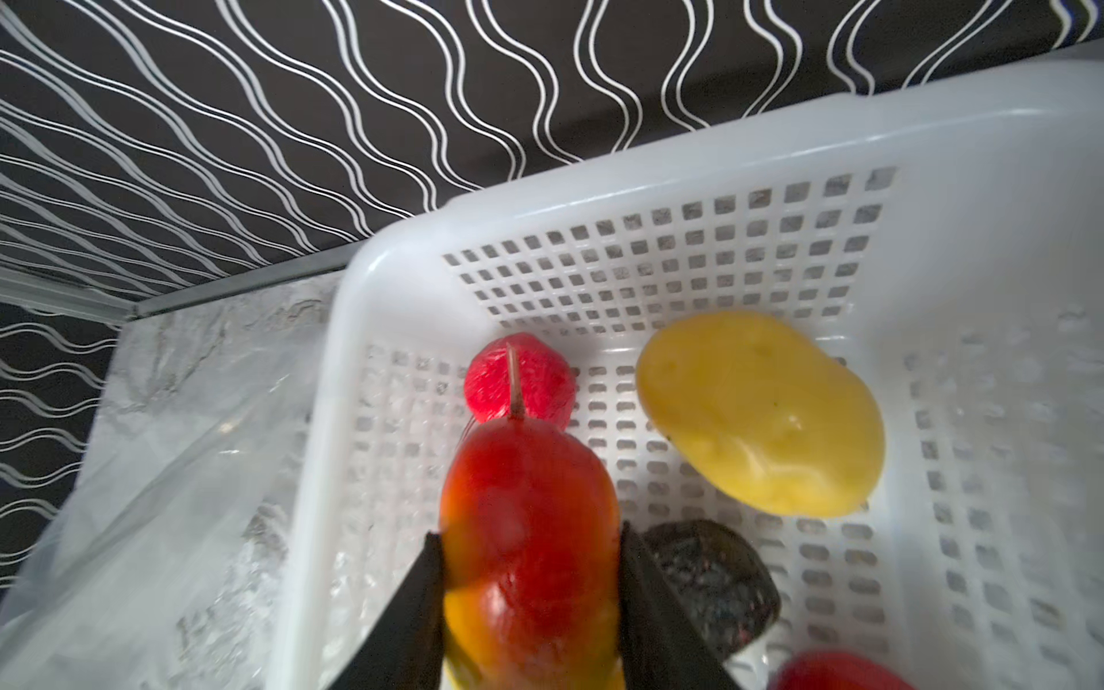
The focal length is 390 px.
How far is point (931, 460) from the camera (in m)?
0.15
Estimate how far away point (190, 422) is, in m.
0.41
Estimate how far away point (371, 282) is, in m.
0.18
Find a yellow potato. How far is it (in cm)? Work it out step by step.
Location: (760, 412)
Edge pixels: (711, 483), (816, 345)
Span in the image = sqrt((816 - 711)^2 + (483 - 345)^2) = 173 px
Actual span: about 6.4 cm
Distance from the camera = focal length * actual span / span in the image = 390 * 6.4 / 173 = 14.4 cm
